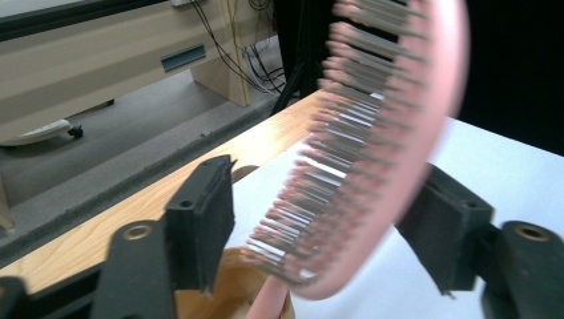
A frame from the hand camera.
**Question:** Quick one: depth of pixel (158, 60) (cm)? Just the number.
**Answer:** 123.7

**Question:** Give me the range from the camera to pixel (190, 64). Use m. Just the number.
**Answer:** 1.343

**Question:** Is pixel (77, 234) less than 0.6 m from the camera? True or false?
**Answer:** true

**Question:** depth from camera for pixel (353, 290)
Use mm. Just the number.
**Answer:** 227

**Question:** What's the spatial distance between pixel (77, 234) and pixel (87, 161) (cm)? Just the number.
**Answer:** 130.8

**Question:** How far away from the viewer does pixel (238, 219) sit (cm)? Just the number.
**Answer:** 29.0

